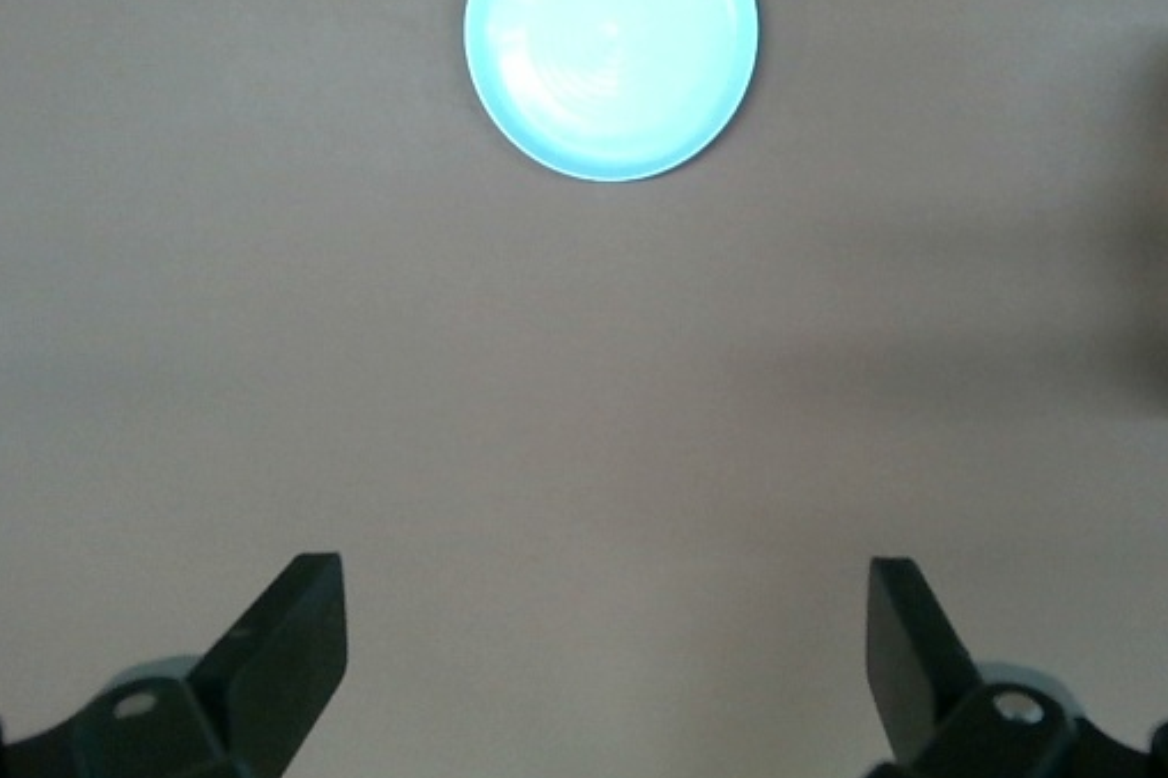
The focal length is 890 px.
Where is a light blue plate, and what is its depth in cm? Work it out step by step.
Position in the image: (611, 10)
Edges: (464, 30), (758, 30)
Size in the image = 758 - 464 = 294 px
Real size ≈ 18.7 cm
Distance = focal length × real size / size in the image = 890 × 18.7 / 294 = 56.6 cm
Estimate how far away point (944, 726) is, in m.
0.109
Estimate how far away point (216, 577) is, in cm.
65.2
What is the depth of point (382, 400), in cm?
62.4
